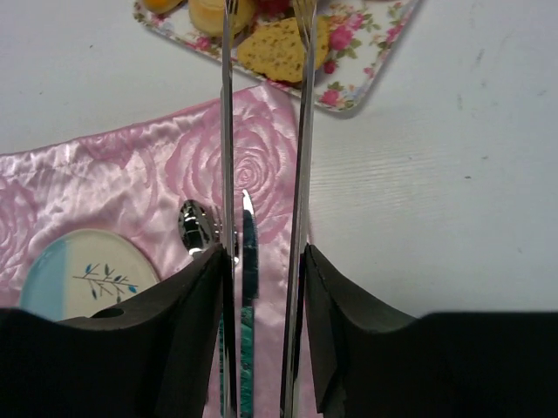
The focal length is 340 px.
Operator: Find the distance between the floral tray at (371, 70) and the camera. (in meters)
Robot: The depth is 0.325m.
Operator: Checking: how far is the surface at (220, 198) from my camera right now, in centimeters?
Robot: Depth: 35.8cm.
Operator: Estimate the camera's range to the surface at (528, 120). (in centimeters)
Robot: Roughly 29.0cm.
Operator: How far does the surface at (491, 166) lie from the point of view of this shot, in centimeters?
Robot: Roughly 29.5cm.
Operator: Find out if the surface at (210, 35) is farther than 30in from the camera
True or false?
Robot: False.
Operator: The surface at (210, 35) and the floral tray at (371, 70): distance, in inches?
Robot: Around 6.6in.
